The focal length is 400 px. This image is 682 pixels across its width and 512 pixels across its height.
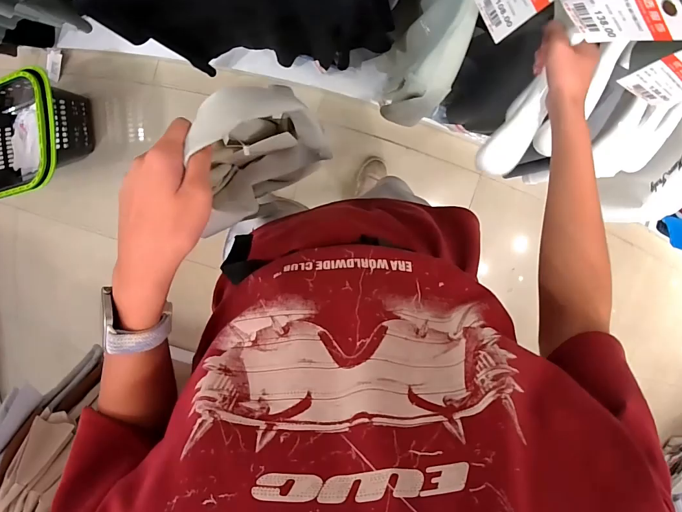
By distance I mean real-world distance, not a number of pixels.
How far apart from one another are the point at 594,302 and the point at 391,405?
0.254 meters

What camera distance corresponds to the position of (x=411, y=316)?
293mm

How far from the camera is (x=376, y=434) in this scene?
0.207 meters

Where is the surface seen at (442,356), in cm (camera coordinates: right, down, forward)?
(7.2, 7.0, 26.6)

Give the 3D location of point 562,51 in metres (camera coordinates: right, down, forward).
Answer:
(0.233, -0.212, 0.326)

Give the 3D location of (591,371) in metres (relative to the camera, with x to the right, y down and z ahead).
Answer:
(0.200, 0.089, 0.259)

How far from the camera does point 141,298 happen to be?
10.25 inches

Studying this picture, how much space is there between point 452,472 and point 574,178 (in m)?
0.309

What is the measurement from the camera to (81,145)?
1.173 metres

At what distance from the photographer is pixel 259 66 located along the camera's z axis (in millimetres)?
1097

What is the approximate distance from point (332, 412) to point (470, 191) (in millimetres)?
1324

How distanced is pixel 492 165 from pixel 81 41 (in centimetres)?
151.1

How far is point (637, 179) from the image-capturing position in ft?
1.962

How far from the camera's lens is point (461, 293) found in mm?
324

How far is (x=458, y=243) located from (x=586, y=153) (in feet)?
0.603

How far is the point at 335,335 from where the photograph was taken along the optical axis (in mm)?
271

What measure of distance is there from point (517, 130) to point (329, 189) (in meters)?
0.988

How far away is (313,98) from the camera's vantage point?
122.1cm
